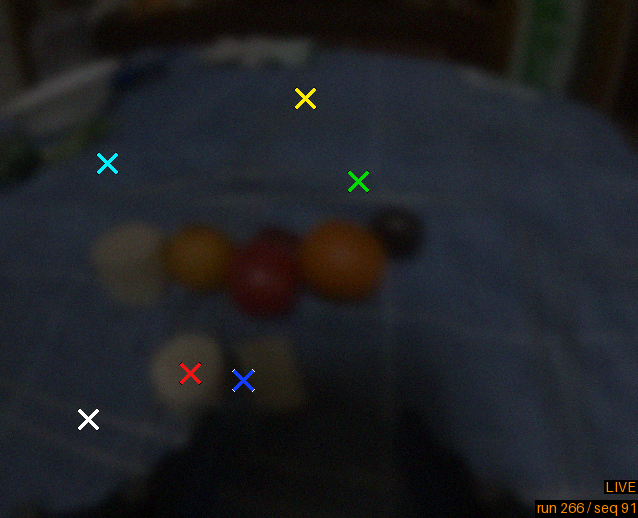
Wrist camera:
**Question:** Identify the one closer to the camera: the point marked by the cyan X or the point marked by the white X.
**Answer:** the point marked by the white X

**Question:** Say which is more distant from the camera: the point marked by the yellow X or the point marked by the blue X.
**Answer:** the point marked by the yellow X

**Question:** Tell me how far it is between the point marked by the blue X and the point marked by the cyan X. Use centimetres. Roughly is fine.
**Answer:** 21cm

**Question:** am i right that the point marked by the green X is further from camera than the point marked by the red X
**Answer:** yep

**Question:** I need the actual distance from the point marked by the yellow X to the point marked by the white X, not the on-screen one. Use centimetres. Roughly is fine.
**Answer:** 33cm

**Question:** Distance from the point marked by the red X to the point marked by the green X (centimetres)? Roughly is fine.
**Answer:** 15cm

